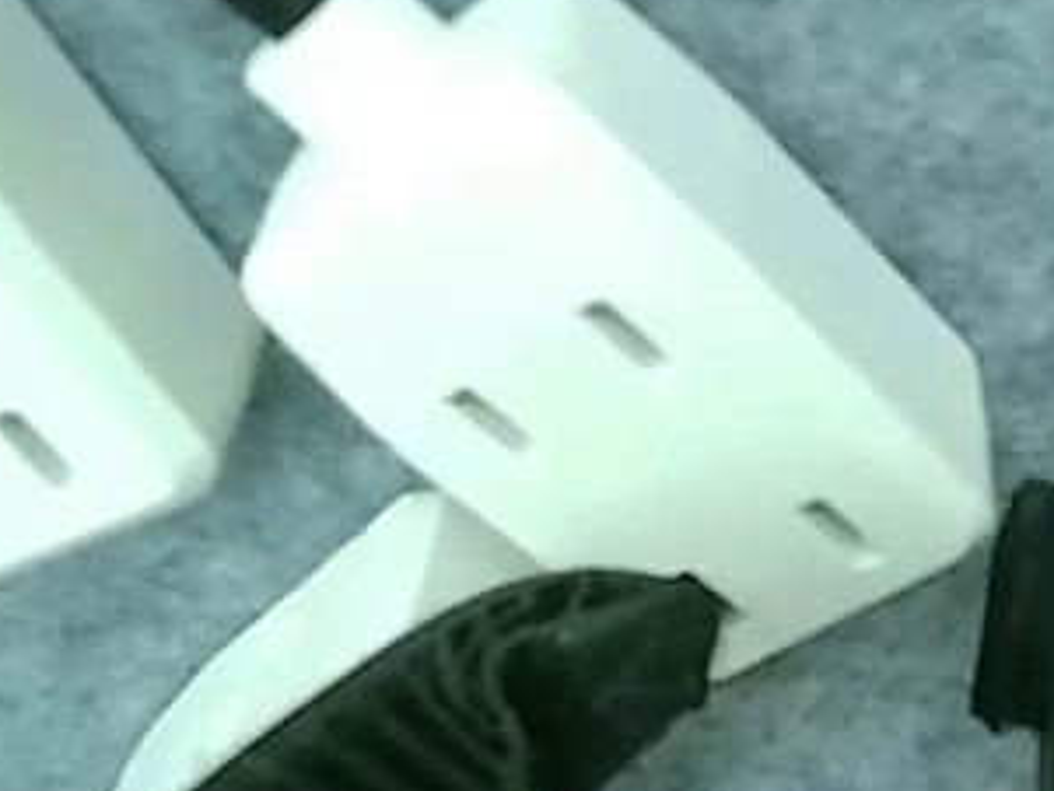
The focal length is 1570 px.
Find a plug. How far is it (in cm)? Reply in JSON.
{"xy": [537, 246], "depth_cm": 13.0}
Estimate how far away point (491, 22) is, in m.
0.134
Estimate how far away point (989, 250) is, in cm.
16.5
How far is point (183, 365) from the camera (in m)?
0.147
